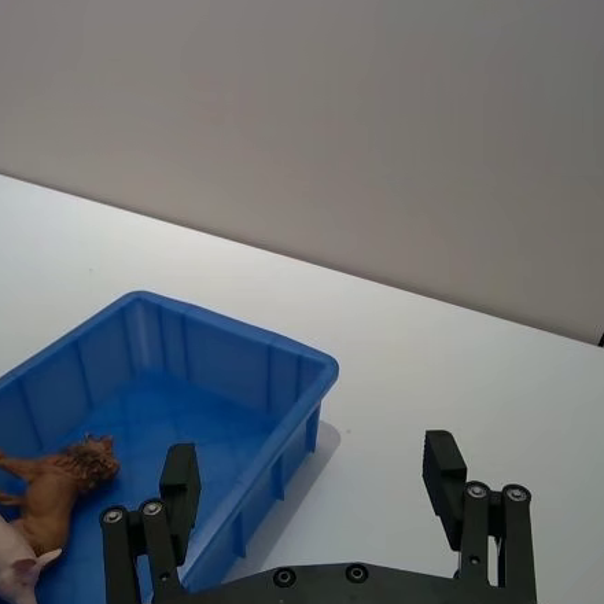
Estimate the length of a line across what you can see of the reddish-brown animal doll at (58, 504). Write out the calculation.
Physical size ≈ 5.2 cm
Opposite edges: (51, 455), (65, 542)
Size in the image = √((65 − 51)² + (542 − 455)²) = 88 px
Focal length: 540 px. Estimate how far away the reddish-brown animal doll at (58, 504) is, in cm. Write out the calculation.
Depth = focal length × physical size / size in the image = 540 × 5.2 / 88 = 31.9 cm
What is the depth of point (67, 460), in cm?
32.9
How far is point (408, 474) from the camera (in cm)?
37.4
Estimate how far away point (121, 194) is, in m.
0.694
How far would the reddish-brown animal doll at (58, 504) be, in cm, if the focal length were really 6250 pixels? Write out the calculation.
Depth = focal length × physical size / size in the image = 6250 × 5.2 / 88 = 369.3 cm
